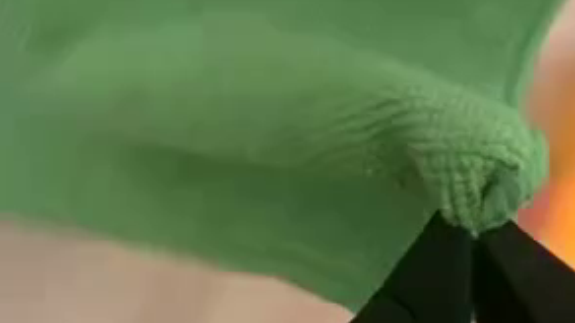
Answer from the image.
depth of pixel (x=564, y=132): 44 centimetres
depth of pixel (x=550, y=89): 50 centimetres
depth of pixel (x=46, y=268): 36 centimetres
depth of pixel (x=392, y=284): 8 centimetres
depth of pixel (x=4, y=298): 36 centimetres
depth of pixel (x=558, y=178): 42 centimetres
